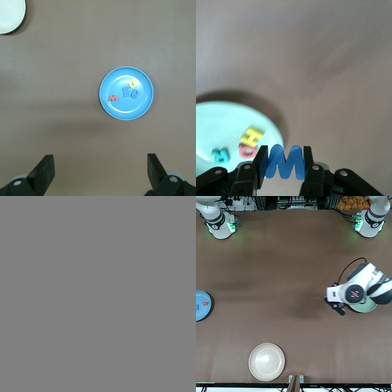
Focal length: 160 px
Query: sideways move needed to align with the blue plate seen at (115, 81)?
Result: right by 1.1 inches
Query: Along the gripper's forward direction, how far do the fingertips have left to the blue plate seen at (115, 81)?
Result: 17.3 inches
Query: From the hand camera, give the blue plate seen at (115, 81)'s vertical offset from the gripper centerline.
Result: up by 2.8 inches
